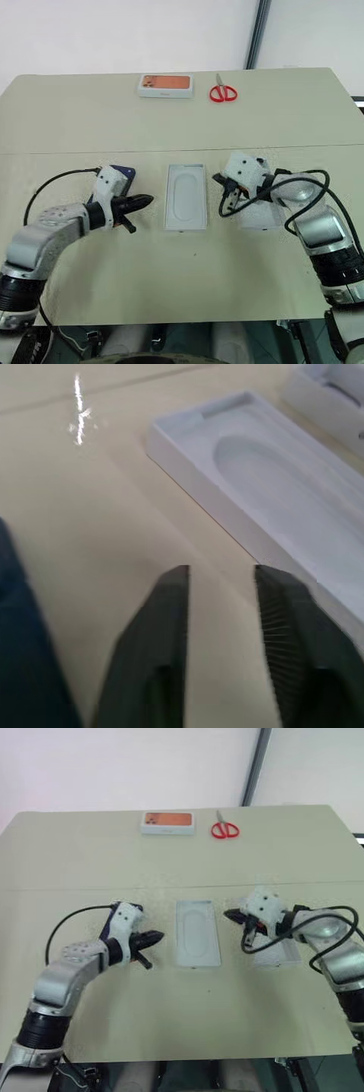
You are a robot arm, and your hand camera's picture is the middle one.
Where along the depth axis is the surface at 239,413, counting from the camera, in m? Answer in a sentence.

The range from the camera to the surface at 239,413 is 0.207 m.

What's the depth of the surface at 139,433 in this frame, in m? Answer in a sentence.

The distance from the camera to the surface at 139,433 comes out to 0.183 m.

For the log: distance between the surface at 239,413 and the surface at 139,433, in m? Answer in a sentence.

The straight-line distance between the surface at 239,413 and the surface at 139,433 is 0.074 m.

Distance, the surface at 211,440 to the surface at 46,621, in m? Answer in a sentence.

Measured in 3D, the distance from the surface at 211,440 to the surface at 46,621 is 0.136 m.

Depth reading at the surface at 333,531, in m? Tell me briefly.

The surface at 333,531 is at a depth of 0.176 m.

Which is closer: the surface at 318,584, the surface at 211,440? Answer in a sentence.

For the surface at 318,584 versus the surface at 211,440, closer to the camera is the surface at 318,584.

